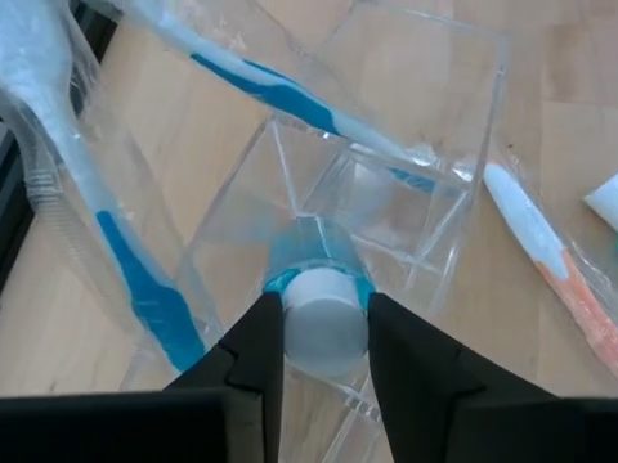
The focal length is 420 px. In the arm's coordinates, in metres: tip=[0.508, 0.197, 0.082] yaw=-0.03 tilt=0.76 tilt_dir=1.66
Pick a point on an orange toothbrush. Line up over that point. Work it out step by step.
Orange toothbrush: at (571, 283)
Going straight down, the gripper lands at: (327, 307)
Offset right in the image ≈ 0.099 m
Offset up in the image ≈ 0.024 m
Image right, in the arm's axes = (cos(yaw), sin(yaw)) = (cos(-0.03), sin(-0.03)) = (1.000, -0.030)
Image up, in the arm's axes = (-sin(yaw), cos(yaw)) = (0.030, 1.000)
Move = offset right × image right + offset up × image up = 0.099 × (1.000, -0.030) + 0.024 × (0.030, 1.000) = (0.100, 0.021) m
Target = tip + move = (0.508, 0.197) + (0.100, 0.021) = (0.608, 0.218) m
Length of the move = √(0.100² + 0.021²) = 0.102 m
Lined up already (within 0.02 m)? 0.102 ≥ 0.02, so no
